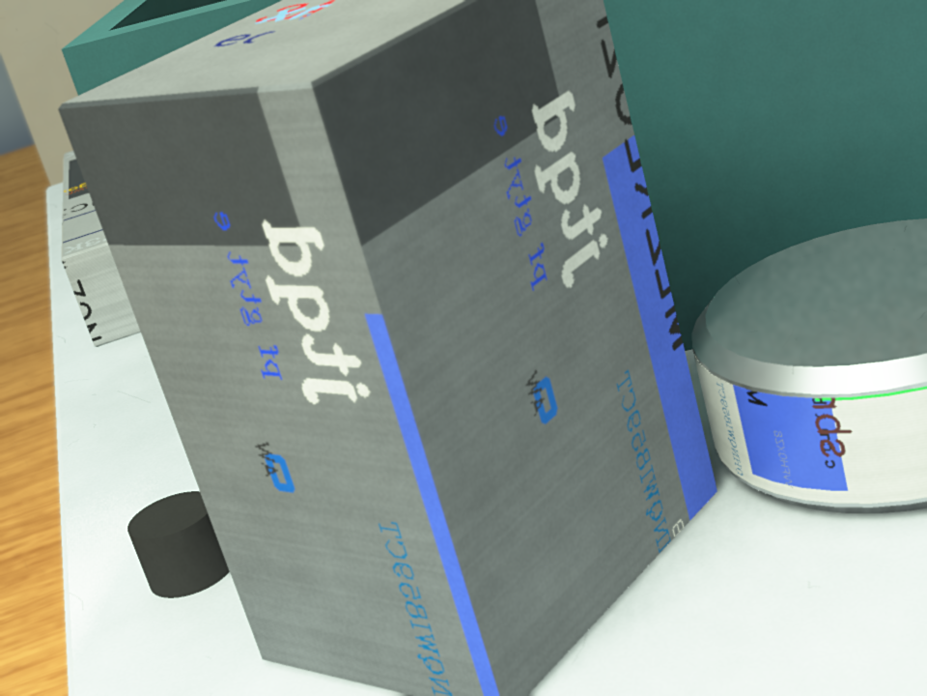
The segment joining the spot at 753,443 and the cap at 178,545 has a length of 5.4 inches.
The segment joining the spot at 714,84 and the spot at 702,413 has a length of 3.3 inches.
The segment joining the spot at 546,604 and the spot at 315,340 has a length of 2.8 inches.
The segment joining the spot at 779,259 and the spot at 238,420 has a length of 5.7 inches.
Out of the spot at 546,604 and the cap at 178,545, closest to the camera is the spot at 546,604.
